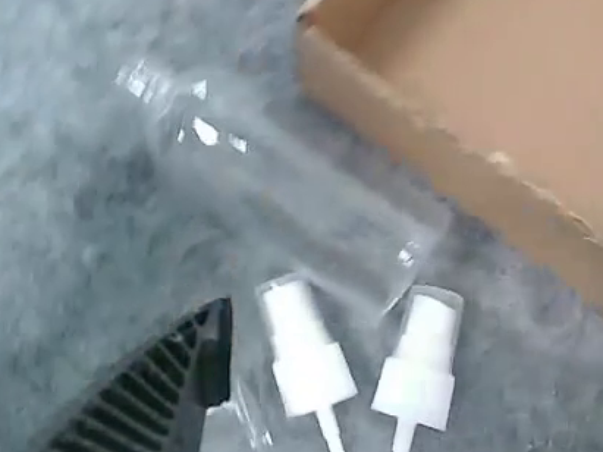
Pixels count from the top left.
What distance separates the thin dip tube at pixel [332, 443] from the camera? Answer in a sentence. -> Measured from the camera, the thin dip tube at pixel [332, 443] is 21.6 centimetres away.
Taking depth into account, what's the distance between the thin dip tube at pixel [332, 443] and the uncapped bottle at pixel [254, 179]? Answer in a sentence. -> From the thin dip tube at pixel [332, 443] to the uncapped bottle at pixel [254, 179] it is 9.3 centimetres.
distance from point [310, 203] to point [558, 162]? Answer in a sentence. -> Point [310, 203] and point [558, 162] are 9.0 centimetres apart.
